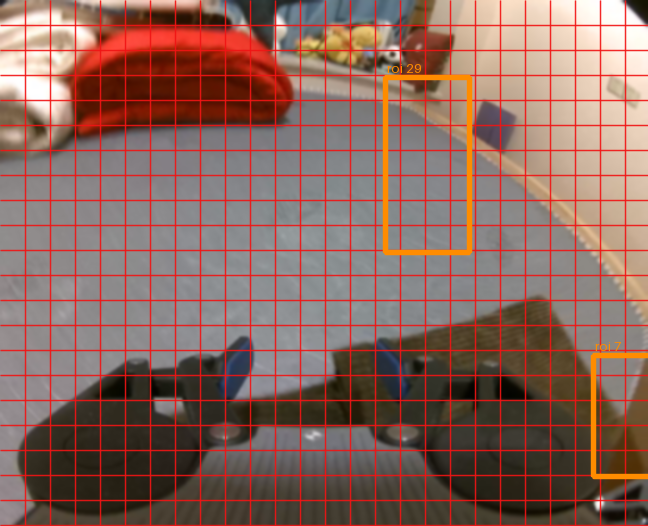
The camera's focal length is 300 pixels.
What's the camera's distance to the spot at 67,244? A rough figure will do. approx. 31 cm
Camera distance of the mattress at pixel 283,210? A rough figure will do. approx. 45 cm
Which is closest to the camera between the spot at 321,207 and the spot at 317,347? the spot at 317,347
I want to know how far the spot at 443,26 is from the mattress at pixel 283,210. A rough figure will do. approx. 162 cm
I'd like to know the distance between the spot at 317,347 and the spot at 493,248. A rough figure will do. approx. 42 cm
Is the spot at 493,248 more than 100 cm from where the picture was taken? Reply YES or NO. NO
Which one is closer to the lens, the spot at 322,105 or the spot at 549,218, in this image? the spot at 549,218
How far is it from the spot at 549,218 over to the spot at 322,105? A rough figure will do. approx. 90 cm
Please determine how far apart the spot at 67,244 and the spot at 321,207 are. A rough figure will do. approx. 40 cm
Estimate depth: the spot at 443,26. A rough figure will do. approx. 115 cm
